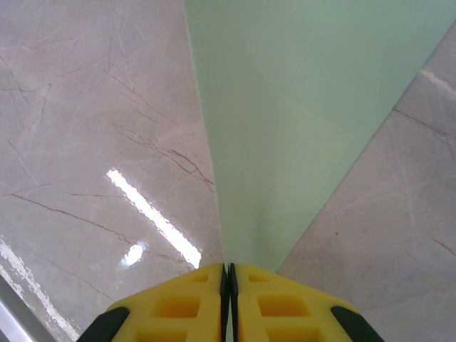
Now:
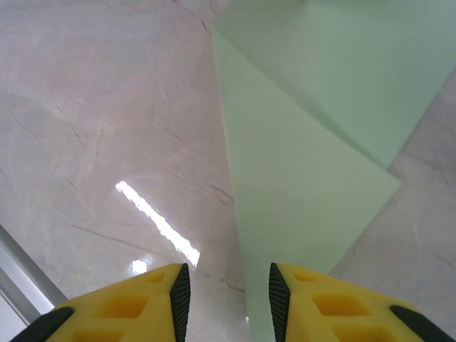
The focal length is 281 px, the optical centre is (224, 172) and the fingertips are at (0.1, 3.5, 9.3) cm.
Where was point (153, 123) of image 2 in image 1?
[108, 76]
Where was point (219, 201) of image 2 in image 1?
[181, 169]
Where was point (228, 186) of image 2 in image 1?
[192, 152]
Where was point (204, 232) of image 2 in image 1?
[163, 205]
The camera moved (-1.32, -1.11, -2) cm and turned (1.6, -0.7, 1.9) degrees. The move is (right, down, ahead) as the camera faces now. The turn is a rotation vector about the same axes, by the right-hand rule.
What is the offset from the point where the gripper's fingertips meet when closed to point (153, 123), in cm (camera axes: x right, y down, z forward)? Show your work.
In image 1: (108, 76)
Lens distortion: small
With the camera's turn undone = (108, 76) rotated by (-1.6, 0.7, -1.9) degrees = (110, 89)
Shift in x = 110 - 153 = -43 px
Pixels from centre = 110 - 224 = -114 px
Depth = (focal length · move right - pixels from centre · move ahead) / shift = (281 · (-1.32) - (-114) · (-2)) / (-43) = (-370.92 - 228) / (-43) = -598.92 / (-43) = 13.9 cm
Right of the camera = (x - centre x) · depth / focal length = (153 - 224) · 13.9 / 281 = -3.5 cm
Down from the camera = (y - centre y) · depth / focal length = (123 - 172) · 13.9 / 281 = -2.4 cm
From the fingertips = (right, down, depth) - fingertips = (-3.5, -2.4, 13.9) - (0.1, 3.5, 9.3) = (-3.6, -5.9, 4.6) cm
Is that point where the fingertips would close? no
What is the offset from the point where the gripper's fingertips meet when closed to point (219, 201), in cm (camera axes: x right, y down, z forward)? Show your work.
In image 1: (181, 169)
Lens distortion: small
With the camera's turn undone = (181, 169) rotated by (-1.6, 0.7, -1.9) degrees = (185, 178)
Shift in x = 185 - 219 = -34 px
Pixels from centre = 185 - 224 = -39 px
Depth = (focal length · move right - pixels from centre · move ahead) / shift = (281 · (-1.32) - (-39) · (-2)) / (-34) = (-370.92 - 78) / (-34) = -448.92 / (-34) = 13.2 cm
Right of the camera = (x - centre x) · depth / focal length = (219 - 224) · 13.2 / 281 = -0.2 cm
Down from the camera = (y - centre y) · depth / focal length = (201 - 172) · 13.2 / 281 = 1.4 cm
From the fingertips = (right, down, depth) - fingertips = (-0.2, 1.4, 13.2) - (0.1, 3.5, 9.3) = (-0.3, -2.1, 3.9) cm
Is that point where the fingertips would close? no
